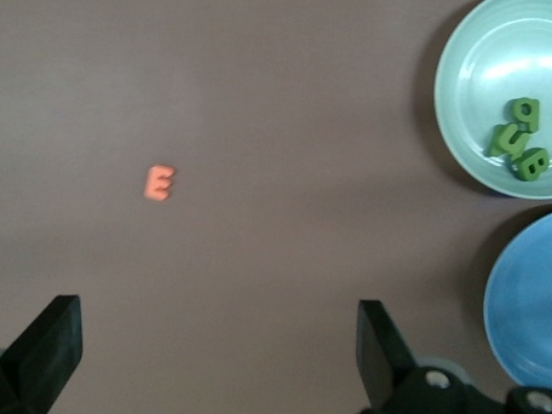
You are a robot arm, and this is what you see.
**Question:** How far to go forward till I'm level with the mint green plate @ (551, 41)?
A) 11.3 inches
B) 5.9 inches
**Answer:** A

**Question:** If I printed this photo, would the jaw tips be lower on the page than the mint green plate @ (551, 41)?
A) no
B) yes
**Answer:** B

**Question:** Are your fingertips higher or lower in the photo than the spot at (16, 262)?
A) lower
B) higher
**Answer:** A

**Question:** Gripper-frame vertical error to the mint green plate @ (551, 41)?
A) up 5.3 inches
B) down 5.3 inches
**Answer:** A

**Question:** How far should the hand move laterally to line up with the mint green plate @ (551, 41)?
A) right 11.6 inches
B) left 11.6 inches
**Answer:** A

